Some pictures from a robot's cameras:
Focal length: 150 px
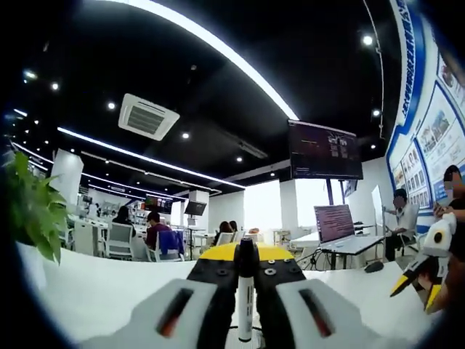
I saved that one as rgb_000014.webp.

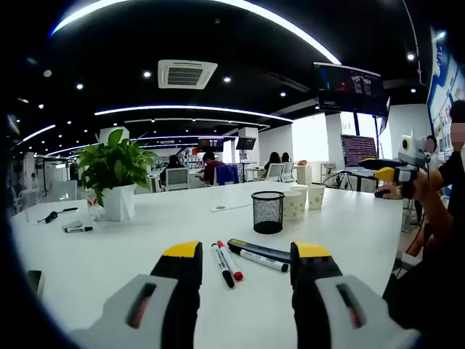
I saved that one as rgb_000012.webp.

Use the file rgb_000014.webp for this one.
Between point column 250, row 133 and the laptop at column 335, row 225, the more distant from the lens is point column 250, row 133.
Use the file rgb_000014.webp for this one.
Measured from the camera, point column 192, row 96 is 6.8 feet away.
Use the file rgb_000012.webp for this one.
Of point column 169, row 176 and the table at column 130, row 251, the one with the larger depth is point column 169, row 176.
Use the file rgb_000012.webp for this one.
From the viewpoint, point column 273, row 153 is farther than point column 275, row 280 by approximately 10.4 feet.
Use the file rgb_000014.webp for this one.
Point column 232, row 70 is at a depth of 5.5 feet.
